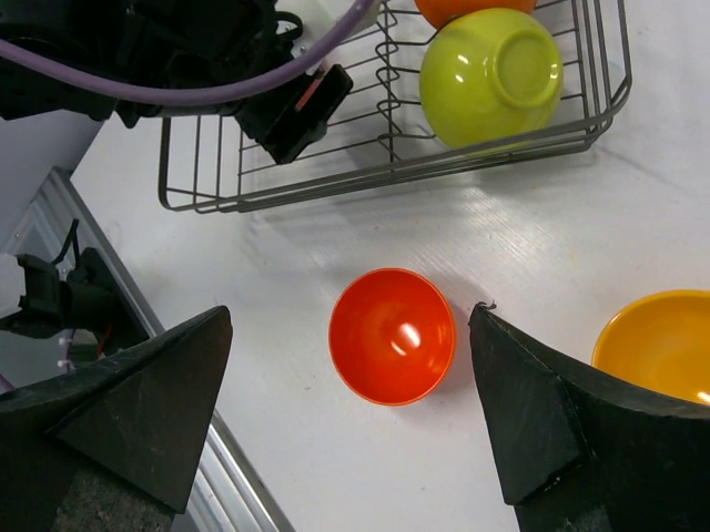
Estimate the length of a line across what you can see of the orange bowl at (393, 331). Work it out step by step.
Actual size ≈ 11.1 cm
Edges: (392, 269), (392, 405)
Size in pixels = 405 - 269 = 136 px
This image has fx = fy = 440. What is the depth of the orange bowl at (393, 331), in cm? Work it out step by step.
Distance from the camera = focal length × actual size / size in pixels = 440 × 11.1 / 136 = 35.9 cm
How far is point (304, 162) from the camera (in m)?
0.490
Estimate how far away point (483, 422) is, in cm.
36.6
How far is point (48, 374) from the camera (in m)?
0.655
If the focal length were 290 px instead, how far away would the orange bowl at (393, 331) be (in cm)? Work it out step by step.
Distance from the camera = focal length × actual size / size in pixels = 290 × 11.1 / 136 = 23.7 cm
